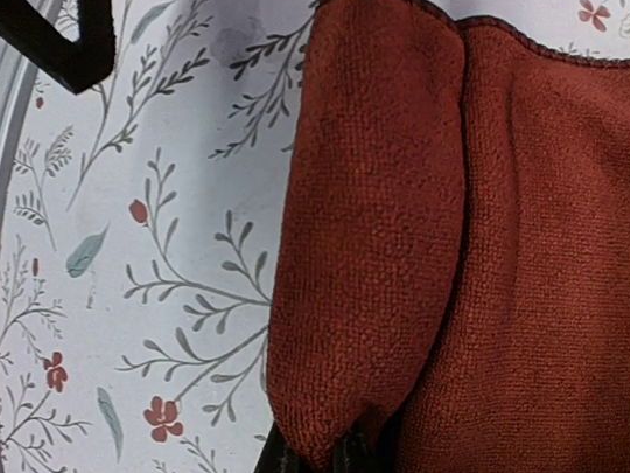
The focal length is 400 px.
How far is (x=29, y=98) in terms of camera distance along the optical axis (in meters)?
0.172

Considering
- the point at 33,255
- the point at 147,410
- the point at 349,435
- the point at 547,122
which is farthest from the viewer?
the point at 33,255

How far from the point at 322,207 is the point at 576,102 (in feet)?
0.289

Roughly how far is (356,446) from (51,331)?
14.5cm

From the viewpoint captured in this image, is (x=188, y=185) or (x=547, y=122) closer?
(x=547, y=122)

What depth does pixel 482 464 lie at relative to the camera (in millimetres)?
93

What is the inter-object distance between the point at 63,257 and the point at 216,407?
9.3 centimetres

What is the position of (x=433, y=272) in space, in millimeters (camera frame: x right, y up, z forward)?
(26, -8, 85)

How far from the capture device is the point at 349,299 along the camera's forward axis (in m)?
0.079

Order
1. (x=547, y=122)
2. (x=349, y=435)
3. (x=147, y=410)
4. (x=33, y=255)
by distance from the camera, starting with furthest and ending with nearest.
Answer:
1. (x=33, y=255)
2. (x=147, y=410)
3. (x=547, y=122)
4. (x=349, y=435)

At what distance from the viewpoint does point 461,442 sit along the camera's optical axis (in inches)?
3.60

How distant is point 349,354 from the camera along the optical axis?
77 millimetres

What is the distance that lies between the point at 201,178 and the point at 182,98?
35 millimetres

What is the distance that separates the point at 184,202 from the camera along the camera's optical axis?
13.4 centimetres

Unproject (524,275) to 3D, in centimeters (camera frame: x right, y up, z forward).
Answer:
(5.8, -1.1, 10.0)

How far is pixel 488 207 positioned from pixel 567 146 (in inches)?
1.45

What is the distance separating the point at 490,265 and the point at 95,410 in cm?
15.6

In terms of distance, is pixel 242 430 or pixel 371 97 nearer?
pixel 371 97

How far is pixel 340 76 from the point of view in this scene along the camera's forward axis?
85mm

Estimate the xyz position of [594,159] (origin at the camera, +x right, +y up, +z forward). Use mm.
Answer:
(85, 23, 99)

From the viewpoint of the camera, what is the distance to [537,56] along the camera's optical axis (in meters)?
0.106

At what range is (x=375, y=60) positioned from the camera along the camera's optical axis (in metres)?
0.085

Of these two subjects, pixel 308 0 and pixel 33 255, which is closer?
pixel 308 0
